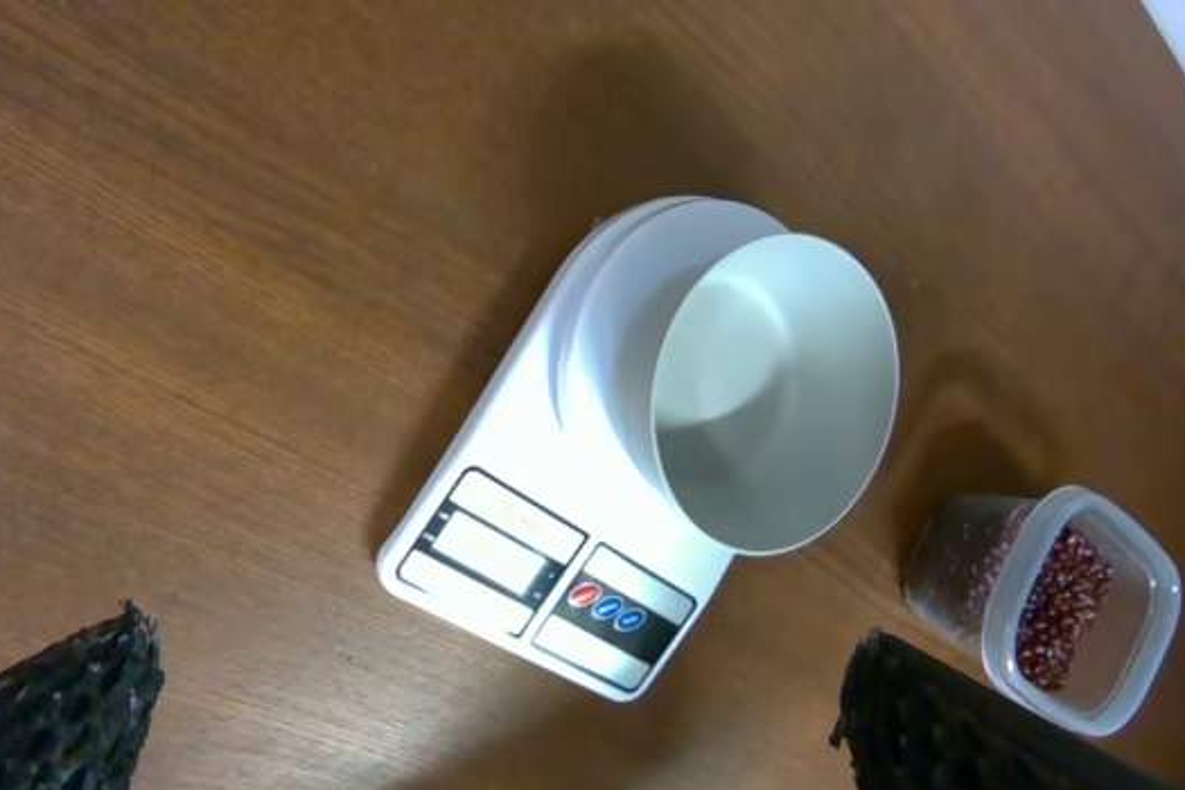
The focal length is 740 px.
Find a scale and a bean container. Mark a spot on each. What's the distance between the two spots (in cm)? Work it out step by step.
Scale: at (545, 551), depth ≈ 31.4 cm
Bean container: at (1086, 594), depth ≈ 44.3 cm
Difference across the image ≈ 34.1 cm
Depth difference = 44.3 - 31.4 = 12.9 cm
Total distance = √(difference across the image² + depth difference²) = √(34.1² + 12.9²) = 36.5 cm
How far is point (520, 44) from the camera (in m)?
0.299
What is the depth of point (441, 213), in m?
0.295
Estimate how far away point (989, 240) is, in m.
0.434
